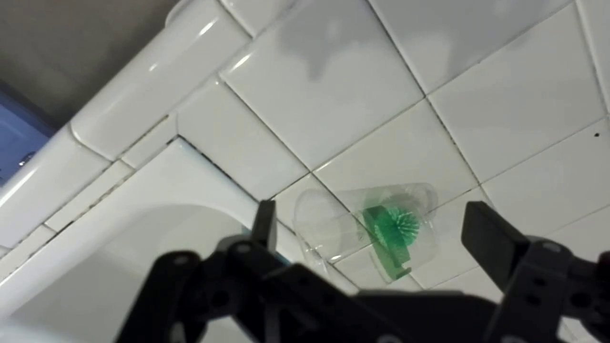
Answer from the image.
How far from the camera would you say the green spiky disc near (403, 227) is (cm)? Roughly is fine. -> 34 cm
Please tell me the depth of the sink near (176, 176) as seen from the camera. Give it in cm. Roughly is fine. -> 29 cm
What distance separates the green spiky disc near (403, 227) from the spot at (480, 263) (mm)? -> 193 mm
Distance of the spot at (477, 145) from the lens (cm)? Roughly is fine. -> 30 cm
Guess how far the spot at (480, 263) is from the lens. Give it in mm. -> 145 mm
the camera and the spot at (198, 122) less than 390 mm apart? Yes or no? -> yes
